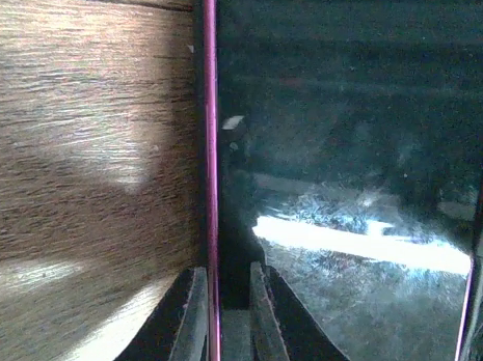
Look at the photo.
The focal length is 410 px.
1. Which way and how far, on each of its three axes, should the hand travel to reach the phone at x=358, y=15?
Right 3.2 cm, up 5.8 cm, forward 3.1 cm
